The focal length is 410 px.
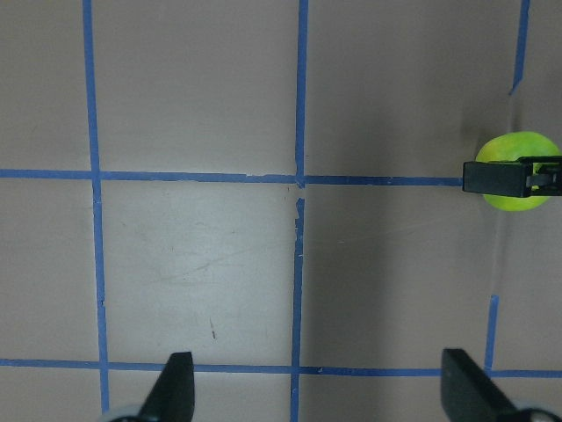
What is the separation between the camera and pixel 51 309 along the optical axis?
502 millimetres

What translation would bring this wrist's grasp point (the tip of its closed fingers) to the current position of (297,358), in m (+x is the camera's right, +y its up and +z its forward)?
(0.005, -0.124, 0.349)

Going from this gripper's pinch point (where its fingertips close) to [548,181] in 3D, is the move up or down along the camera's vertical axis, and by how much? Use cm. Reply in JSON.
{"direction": "up", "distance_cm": 8.4}

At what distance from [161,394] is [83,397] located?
1.619 ft

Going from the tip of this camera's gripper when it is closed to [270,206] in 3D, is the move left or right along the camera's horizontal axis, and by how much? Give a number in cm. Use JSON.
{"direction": "left", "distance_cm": 2.7}

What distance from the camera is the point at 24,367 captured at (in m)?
0.513

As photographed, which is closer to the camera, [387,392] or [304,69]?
[304,69]

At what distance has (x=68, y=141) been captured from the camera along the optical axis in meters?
0.471

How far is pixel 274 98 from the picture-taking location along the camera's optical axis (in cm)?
46.3

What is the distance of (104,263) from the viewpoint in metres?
0.493

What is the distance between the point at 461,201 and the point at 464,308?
0.131 m

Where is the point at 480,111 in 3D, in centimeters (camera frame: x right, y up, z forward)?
(22.4, 11.5, 46.2)

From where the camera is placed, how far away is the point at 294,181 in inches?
18.76

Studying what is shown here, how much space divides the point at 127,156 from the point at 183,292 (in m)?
0.175

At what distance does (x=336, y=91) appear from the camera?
46.1 centimetres

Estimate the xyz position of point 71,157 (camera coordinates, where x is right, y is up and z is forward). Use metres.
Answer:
(-0.247, 0.064, 0.474)

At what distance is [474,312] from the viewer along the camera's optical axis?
498 mm

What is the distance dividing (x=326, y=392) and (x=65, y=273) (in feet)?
1.164

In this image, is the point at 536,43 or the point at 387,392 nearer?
the point at 536,43

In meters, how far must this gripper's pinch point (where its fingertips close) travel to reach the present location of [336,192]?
0.332

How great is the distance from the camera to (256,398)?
1.697 ft

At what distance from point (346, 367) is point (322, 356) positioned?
0.033 meters

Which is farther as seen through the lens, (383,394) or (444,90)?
(383,394)

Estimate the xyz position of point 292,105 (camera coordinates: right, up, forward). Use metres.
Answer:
(0.011, 0.122, 0.463)

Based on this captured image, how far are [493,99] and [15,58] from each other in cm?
54.2
